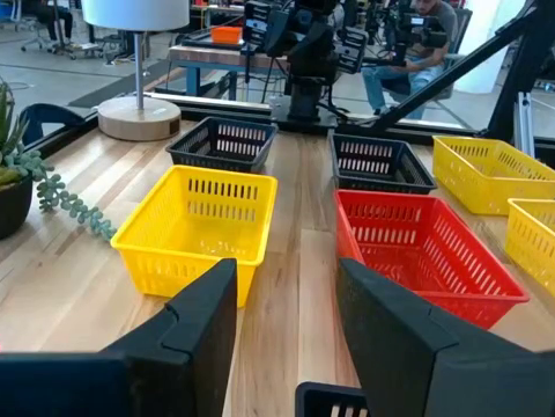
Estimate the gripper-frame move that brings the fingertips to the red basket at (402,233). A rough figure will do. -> Right by 0.14 m; down by 0.10 m; forward by 0.26 m.
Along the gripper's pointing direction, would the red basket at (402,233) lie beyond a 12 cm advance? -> Yes.
